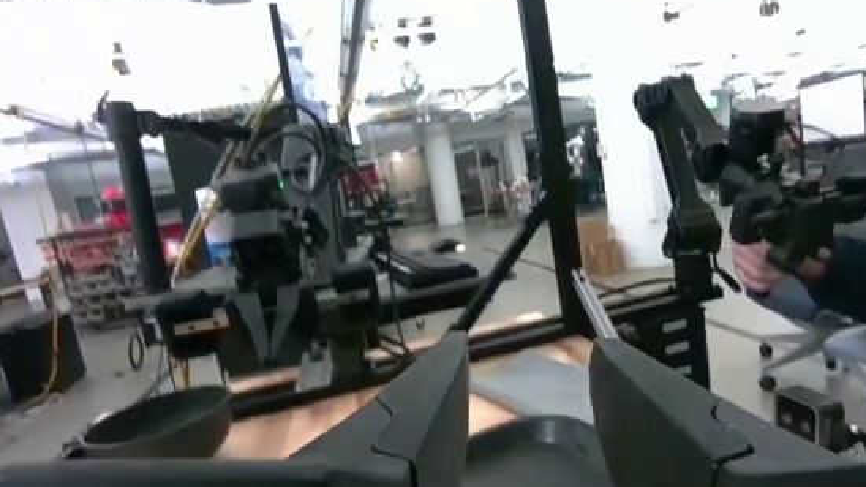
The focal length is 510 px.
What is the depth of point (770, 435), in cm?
6.4
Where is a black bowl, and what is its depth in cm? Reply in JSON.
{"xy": [168, 440], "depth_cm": 53.3}
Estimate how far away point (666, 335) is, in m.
0.872
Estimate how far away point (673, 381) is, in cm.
8.1
